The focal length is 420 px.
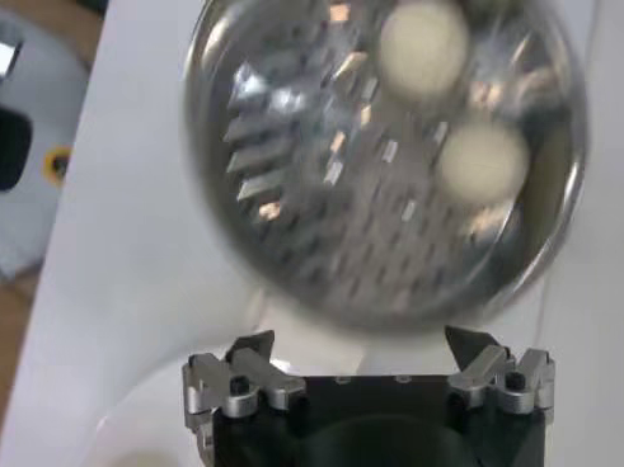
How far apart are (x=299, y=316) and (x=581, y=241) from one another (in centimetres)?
44.7

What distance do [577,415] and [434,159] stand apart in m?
0.427

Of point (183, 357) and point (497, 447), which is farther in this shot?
point (183, 357)

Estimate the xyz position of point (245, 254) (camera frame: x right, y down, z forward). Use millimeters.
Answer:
(-49, 16, 318)

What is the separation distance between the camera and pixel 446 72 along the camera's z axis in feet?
1.090

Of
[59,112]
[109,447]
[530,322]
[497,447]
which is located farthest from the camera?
[59,112]

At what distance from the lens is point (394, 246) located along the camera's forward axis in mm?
354

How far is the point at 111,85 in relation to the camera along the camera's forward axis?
46.1 centimetres

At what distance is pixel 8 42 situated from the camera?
933mm

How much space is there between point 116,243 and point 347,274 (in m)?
0.259

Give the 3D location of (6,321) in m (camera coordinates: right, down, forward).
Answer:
(-0.781, 0.227, 1.123)

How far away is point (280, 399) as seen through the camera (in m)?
0.148

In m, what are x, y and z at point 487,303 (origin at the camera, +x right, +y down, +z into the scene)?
(0.127, 0.051, 0.293)

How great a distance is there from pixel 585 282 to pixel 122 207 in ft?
1.893

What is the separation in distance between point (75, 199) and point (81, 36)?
0.818 m

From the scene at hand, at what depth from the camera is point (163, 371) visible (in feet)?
1.416

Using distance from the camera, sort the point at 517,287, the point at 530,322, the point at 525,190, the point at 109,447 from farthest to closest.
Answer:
the point at 530,322 > the point at 109,447 > the point at 525,190 > the point at 517,287

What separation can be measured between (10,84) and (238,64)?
0.840 meters

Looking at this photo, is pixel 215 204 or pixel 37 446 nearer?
pixel 215 204

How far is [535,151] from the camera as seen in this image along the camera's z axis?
13.20 inches

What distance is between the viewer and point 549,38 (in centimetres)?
30.8

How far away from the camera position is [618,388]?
53.2 centimetres

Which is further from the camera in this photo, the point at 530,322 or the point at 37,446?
the point at 530,322
